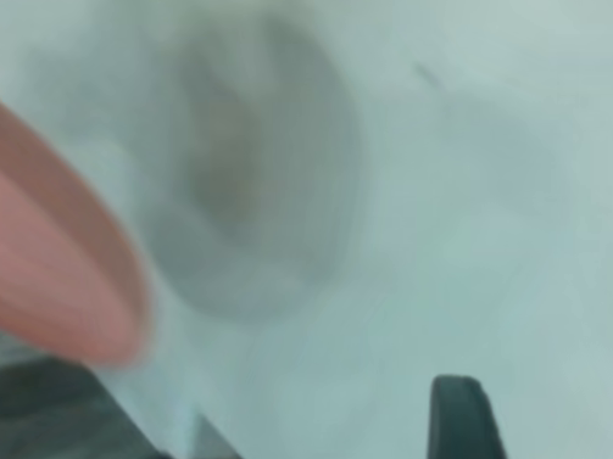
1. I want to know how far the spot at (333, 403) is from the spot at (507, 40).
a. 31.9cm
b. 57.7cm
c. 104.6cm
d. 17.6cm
d.
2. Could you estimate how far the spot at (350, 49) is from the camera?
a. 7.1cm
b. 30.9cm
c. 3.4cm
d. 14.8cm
b.
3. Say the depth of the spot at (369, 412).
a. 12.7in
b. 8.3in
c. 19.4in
a.
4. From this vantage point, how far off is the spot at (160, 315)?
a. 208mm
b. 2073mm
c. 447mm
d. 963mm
c.
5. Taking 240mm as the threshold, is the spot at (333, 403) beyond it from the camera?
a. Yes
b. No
a.
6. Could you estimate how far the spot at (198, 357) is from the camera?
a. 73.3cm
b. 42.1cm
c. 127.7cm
b.
